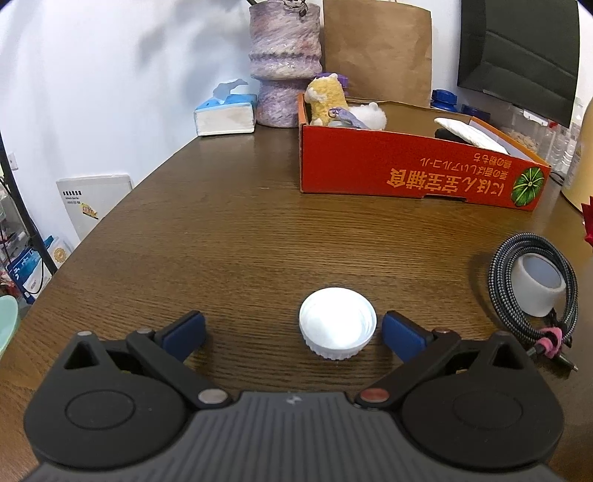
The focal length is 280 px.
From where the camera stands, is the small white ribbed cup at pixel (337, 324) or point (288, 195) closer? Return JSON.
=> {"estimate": "small white ribbed cup at pixel (337, 324)"}
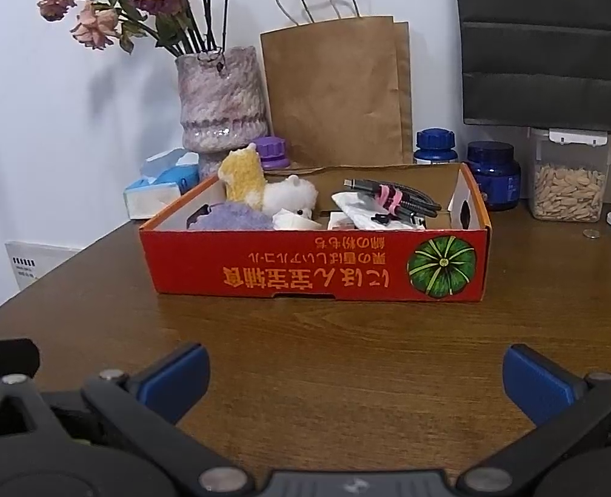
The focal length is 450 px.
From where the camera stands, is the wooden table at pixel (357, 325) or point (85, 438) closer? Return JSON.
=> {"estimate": "point (85, 438)"}
